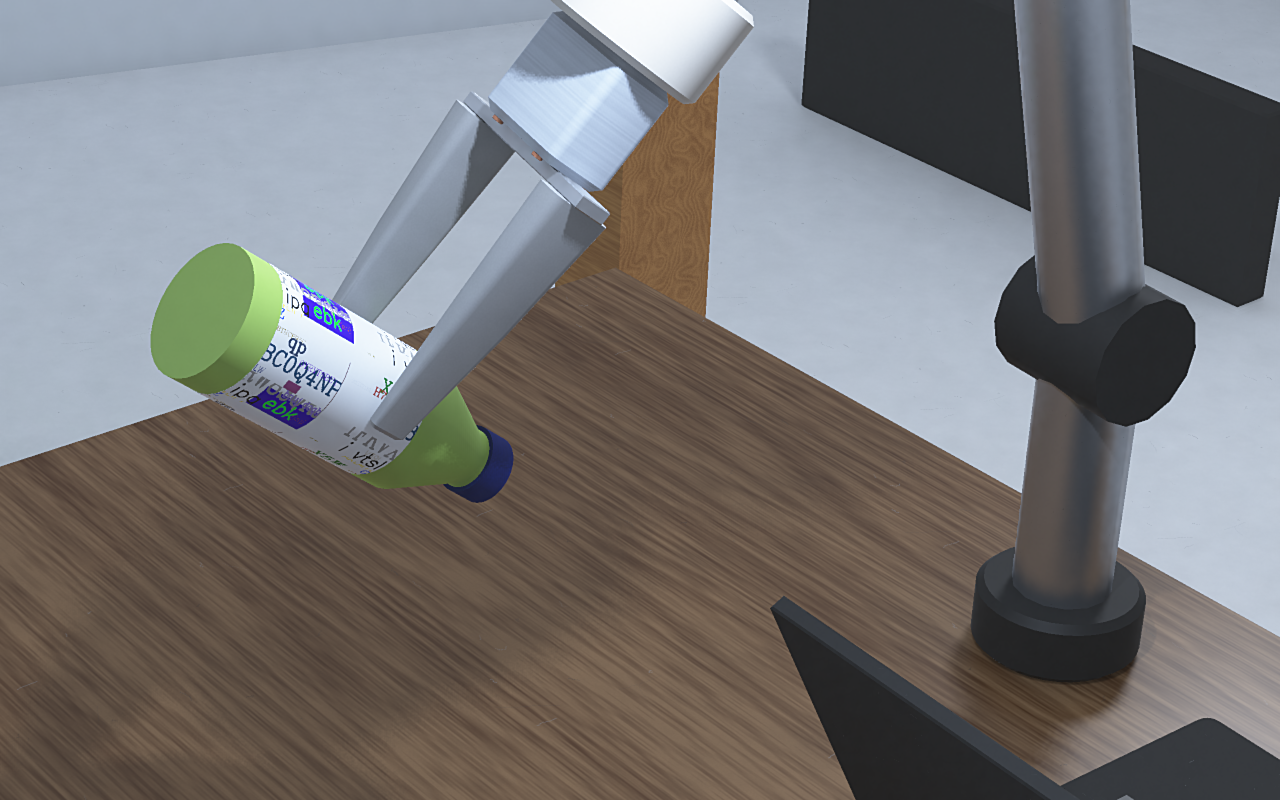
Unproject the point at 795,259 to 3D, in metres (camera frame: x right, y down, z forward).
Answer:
(0.219, -0.198, 3.861)

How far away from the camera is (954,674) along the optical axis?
1.412 metres

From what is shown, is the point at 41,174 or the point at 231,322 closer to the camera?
the point at 231,322

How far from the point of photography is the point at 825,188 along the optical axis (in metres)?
4.084

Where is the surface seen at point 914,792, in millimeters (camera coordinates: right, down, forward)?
(114, 163, 1138)

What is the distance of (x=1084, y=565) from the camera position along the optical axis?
139.4 cm

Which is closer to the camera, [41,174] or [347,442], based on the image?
[347,442]

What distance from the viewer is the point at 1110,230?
129.5 centimetres

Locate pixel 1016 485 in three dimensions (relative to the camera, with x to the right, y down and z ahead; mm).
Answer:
(456, 103, 3321)

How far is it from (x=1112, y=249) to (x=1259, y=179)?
247.1cm

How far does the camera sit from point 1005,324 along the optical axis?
1361 mm

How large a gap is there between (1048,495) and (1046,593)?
56 millimetres

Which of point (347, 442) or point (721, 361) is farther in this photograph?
point (721, 361)

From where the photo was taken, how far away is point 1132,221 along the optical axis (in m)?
1.302

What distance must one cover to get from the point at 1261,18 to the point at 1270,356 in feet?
4.369

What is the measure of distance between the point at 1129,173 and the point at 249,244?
266.5 centimetres

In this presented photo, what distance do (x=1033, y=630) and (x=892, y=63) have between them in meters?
2.853

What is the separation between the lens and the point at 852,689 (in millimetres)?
1110

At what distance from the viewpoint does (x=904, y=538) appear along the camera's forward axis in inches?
60.21

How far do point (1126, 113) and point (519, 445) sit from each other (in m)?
0.476

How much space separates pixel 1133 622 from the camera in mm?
1406

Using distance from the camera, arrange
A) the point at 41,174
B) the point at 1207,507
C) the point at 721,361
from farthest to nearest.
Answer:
the point at 41,174, the point at 1207,507, the point at 721,361

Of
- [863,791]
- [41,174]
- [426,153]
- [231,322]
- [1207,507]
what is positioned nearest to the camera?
[231,322]
